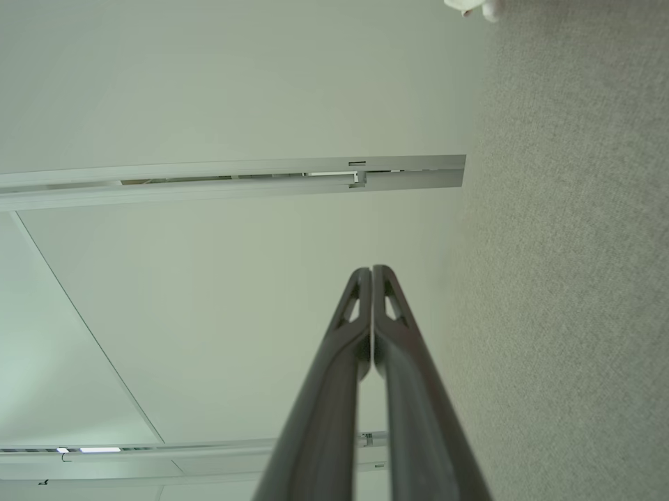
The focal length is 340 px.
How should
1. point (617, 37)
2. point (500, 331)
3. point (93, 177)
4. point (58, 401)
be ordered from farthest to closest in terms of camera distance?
point (58, 401) → point (93, 177) → point (500, 331) → point (617, 37)

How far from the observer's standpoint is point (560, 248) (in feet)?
0.65

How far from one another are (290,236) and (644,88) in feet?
2.30

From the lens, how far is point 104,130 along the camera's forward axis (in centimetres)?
69.1

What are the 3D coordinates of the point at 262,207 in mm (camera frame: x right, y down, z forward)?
(-152, -93, 754)

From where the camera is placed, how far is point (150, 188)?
0.72 metres

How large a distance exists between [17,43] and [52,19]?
0.09 meters

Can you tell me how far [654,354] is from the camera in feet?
0.45

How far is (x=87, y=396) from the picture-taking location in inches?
42.76

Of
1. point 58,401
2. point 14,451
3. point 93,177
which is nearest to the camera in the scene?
point 93,177

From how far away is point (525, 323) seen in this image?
242 millimetres

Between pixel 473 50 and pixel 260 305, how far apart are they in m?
0.72

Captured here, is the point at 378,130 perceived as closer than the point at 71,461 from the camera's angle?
Yes

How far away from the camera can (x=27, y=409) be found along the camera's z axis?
113.7 cm

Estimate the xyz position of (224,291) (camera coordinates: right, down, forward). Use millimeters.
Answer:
(-264, 99, 862)

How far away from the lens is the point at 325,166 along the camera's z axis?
71.1 cm

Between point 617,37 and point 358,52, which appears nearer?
point 617,37

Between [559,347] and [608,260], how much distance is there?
6.9cm

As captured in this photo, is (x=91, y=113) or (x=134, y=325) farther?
(x=134, y=325)

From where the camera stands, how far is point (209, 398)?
42.68 inches

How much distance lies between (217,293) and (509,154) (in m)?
0.76

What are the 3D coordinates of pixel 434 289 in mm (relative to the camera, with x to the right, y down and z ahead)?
(263, 101, 884)

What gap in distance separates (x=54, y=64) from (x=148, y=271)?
437mm
